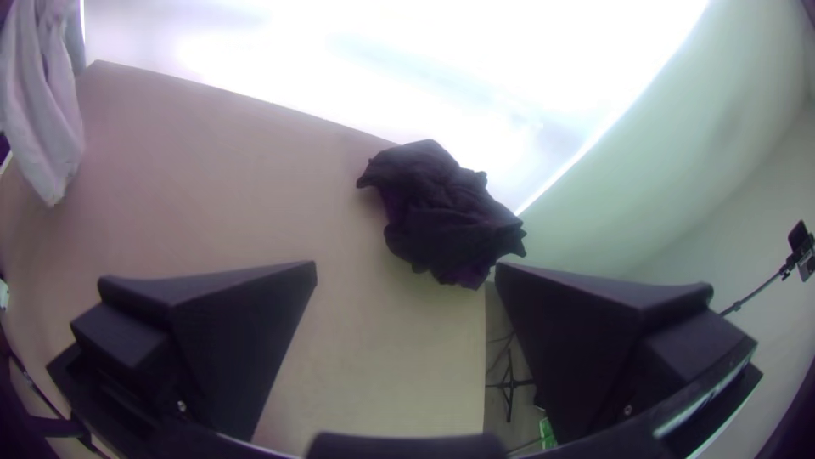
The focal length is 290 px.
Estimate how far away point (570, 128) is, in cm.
68.3
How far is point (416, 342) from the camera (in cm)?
39.3
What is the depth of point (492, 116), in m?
0.69
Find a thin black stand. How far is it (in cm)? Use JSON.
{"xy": [510, 382], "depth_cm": 122.3}
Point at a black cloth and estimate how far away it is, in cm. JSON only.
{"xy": [451, 229], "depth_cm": 41.2}
